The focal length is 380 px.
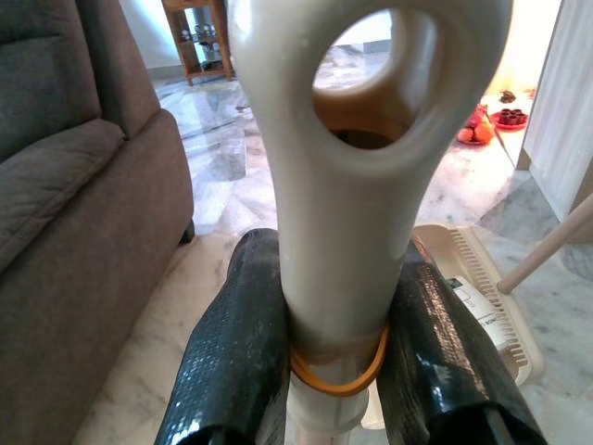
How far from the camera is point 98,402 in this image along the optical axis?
2.923 ft

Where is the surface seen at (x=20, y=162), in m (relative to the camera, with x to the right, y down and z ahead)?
(-0.574, -0.118, 0.771)

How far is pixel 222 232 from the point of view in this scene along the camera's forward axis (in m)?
1.32

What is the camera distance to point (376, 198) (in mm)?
70

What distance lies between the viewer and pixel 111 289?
83.3cm

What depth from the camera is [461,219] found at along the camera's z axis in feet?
3.91

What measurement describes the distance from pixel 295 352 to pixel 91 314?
85.5 cm

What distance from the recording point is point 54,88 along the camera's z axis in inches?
32.18

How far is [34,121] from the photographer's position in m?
0.83

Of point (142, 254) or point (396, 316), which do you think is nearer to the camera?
point (396, 316)

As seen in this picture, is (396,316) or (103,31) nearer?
(396,316)

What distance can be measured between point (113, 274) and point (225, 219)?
577mm

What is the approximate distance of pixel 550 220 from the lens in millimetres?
1133

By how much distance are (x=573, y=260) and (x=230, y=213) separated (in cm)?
107.6

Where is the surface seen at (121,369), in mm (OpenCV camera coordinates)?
(-452, 378, 950)

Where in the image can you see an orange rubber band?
(337, 378)

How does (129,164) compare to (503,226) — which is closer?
(129,164)

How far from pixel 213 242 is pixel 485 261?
87.2cm
